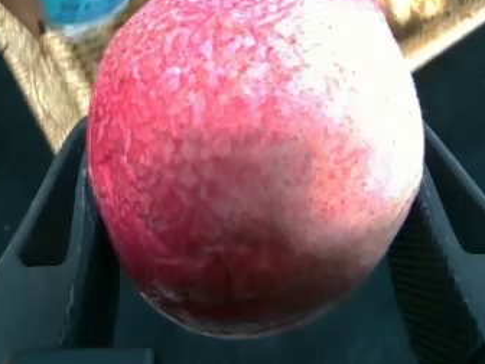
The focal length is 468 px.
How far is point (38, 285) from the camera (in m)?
0.08
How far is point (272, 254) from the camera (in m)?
0.07
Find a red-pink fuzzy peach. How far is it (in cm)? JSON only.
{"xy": [254, 142], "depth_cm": 7.2}
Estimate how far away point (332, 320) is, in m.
0.28
